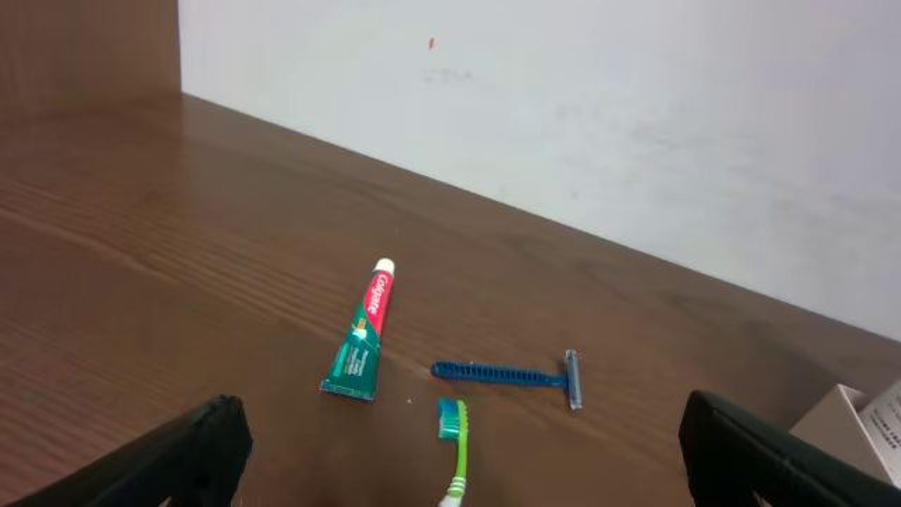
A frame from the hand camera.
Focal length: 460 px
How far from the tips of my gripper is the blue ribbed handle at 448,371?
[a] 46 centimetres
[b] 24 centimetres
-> b
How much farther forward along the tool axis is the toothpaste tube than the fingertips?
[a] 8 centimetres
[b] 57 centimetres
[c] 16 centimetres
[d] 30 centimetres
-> c
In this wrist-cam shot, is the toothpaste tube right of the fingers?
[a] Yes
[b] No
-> b
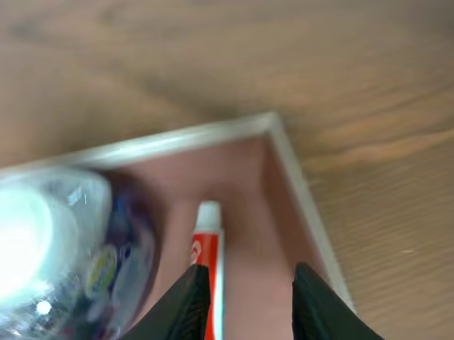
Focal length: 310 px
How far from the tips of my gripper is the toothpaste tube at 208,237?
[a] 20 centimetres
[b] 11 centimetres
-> b
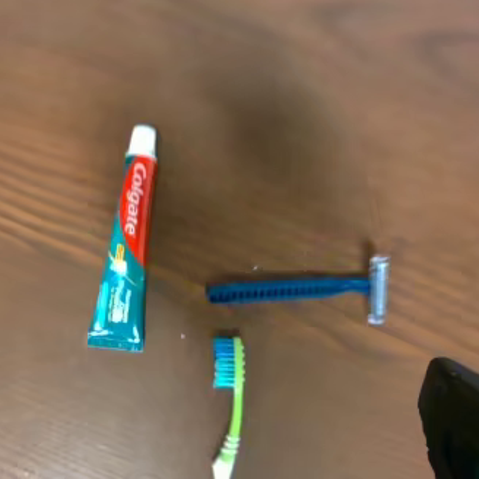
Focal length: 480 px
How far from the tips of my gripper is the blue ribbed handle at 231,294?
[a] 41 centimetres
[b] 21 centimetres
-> b
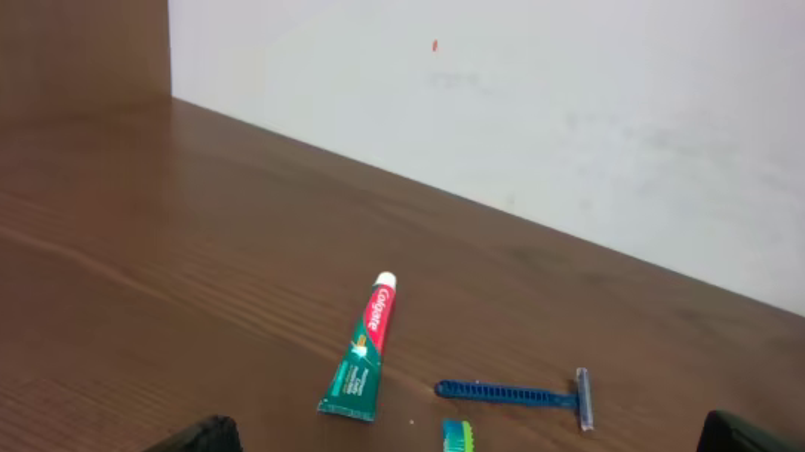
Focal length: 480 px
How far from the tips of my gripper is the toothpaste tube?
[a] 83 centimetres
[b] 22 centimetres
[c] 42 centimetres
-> b
